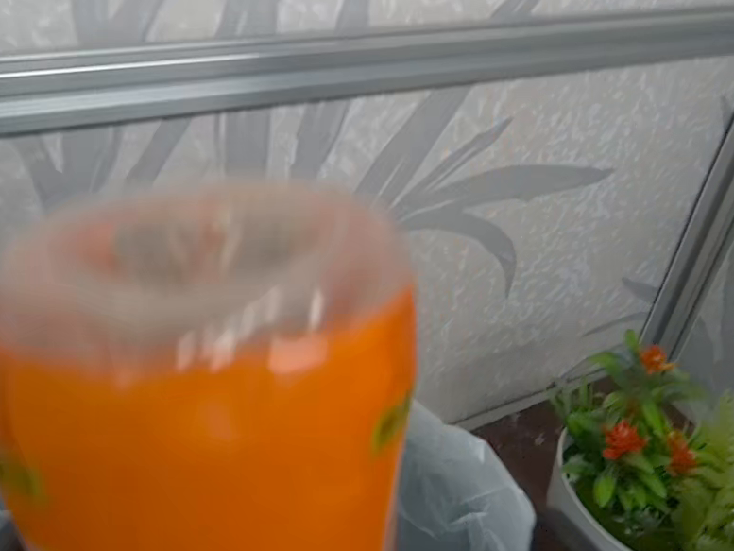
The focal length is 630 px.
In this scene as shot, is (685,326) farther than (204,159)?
Yes

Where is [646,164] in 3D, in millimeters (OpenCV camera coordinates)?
(263, -104, 642)

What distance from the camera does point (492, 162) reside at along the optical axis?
53.5 cm

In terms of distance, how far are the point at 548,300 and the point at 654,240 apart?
0.449 feet

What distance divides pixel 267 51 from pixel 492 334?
15.94 inches

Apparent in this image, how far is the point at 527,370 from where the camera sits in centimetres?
73.2

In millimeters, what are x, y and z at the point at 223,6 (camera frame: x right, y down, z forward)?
(-84, -146, 345)

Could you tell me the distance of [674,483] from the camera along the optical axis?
1.608 ft

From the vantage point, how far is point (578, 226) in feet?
2.12

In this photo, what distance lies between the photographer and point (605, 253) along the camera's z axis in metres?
0.69

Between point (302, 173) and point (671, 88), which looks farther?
point (671, 88)

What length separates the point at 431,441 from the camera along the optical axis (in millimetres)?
308

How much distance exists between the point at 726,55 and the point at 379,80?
1.148ft

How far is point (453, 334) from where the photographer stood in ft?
2.09

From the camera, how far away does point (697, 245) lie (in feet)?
2.40

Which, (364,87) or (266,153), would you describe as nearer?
(364,87)

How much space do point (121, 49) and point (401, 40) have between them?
17.2 cm
